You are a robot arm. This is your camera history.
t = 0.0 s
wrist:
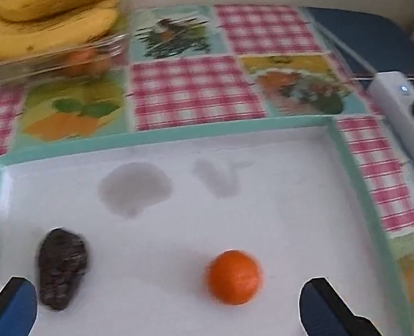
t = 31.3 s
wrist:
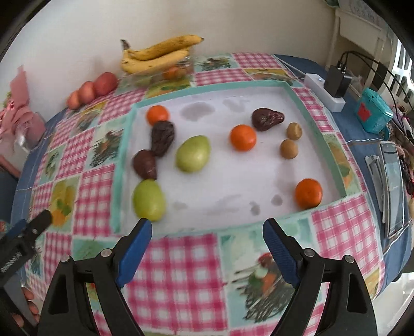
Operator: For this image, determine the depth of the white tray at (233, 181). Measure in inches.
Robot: 7.9 inches
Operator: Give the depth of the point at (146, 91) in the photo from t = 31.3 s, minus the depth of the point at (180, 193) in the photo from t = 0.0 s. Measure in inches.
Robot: 2.2 inches
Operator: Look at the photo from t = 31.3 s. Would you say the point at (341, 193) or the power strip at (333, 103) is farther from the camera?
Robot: the power strip at (333, 103)
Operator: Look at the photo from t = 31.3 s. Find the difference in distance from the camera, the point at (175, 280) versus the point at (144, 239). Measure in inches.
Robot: 2.3 inches
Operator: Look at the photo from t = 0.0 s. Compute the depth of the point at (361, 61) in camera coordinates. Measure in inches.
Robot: 15.9 inches
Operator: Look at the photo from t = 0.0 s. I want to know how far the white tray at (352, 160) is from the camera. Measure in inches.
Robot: 10.7 inches
